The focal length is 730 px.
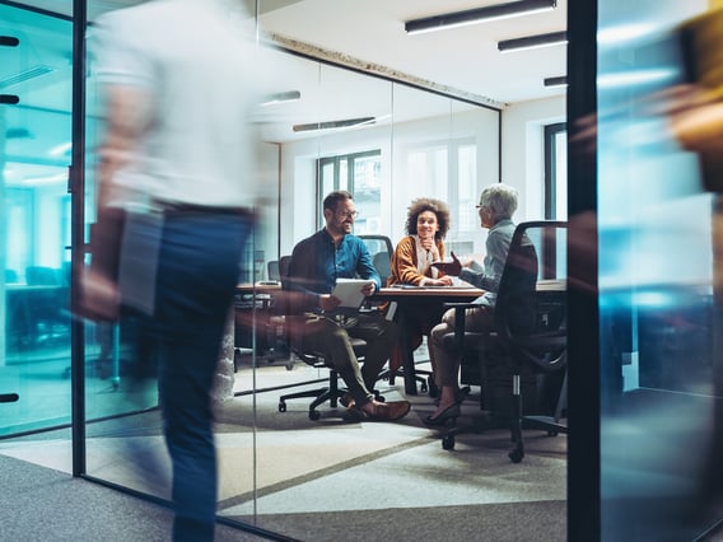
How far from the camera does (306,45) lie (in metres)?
4.06

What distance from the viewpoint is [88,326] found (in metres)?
3.04

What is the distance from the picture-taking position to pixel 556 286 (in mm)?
3107

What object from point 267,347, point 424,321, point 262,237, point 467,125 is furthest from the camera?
point 467,125

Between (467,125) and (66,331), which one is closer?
(66,331)

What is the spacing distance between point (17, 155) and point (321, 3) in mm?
2469

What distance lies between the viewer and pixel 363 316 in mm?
4250

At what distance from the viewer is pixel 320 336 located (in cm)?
399

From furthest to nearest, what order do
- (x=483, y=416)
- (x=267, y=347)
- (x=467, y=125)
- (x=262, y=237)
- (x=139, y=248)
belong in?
(x=467, y=125) > (x=483, y=416) > (x=267, y=347) > (x=262, y=237) > (x=139, y=248)

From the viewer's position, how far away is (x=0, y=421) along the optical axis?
11.8 ft

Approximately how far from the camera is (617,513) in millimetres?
1743

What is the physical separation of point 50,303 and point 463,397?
7.49 ft

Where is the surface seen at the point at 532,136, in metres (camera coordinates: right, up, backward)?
(1.57, 1.23, -6.65)

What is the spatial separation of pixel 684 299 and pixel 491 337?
163cm

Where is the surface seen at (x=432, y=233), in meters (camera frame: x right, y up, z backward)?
(0.47, 0.25, -4.86)

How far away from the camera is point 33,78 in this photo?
12.3 feet

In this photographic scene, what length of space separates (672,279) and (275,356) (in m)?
1.79

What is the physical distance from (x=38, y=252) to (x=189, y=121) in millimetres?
2632

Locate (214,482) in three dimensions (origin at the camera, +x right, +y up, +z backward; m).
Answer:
(-0.32, -0.46, -1.59)

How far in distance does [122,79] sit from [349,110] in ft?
9.33

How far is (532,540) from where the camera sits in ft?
7.37

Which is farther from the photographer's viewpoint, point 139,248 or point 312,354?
point 312,354
